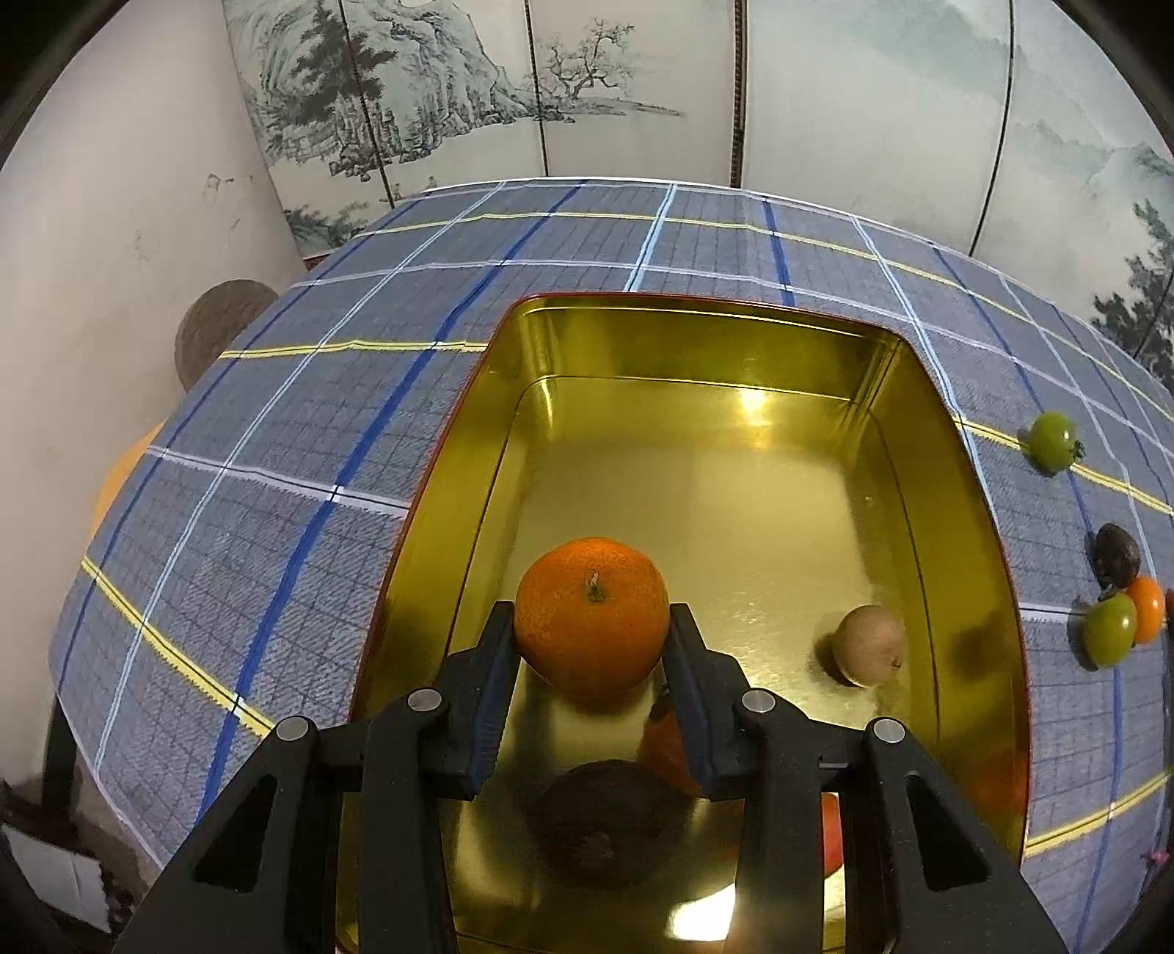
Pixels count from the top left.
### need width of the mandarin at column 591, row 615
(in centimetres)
The mandarin at column 591, row 615: about 3.9 cm.

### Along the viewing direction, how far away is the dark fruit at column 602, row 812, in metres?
About 0.089 m.

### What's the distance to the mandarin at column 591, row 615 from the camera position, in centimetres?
9.9 cm or so.

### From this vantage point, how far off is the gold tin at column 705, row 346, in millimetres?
The camera is 188 mm from the gold tin at column 705, row 346.

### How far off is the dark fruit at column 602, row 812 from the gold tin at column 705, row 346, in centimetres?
My estimate is 18.1 cm.

